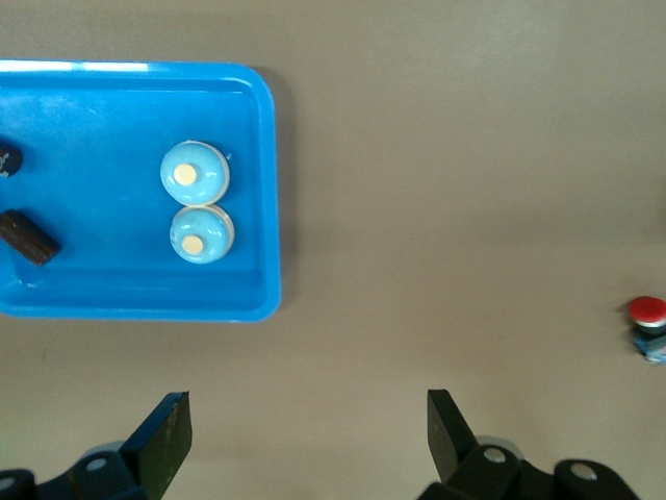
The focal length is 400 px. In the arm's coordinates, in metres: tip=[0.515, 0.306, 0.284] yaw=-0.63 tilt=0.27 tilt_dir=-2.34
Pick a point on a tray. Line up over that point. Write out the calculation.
Tray: at (94, 127)
Going straight down, the gripper lands at: (332, 206)
Error right in the picture ≈ -0.237 m
Error up in the picture ≈ 0.084 m
Picture right, in the arm's axes = (cos(yaw), sin(yaw)) = (cos(-0.63), sin(-0.63)) = (0.808, -0.589)
Picture up, in the arm's axes = (-sin(yaw), cos(yaw)) = (0.589, 0.808)
Move = error right × picture right + error up × picture up = -0.237 × (0.808, -0.589) + 0.084 × (0.589, 0.808) = (-0.142, 0.207) m
Target = tip + move = (0.515, 0.306) + (-0.142, 0.207) = (0.373, 0.513) m
Distance to move = √((-0.142)² + 0.207²) = 0.251 m
Already lined up (within 0.02 m)? 0.251 ≥ 0.02, so no
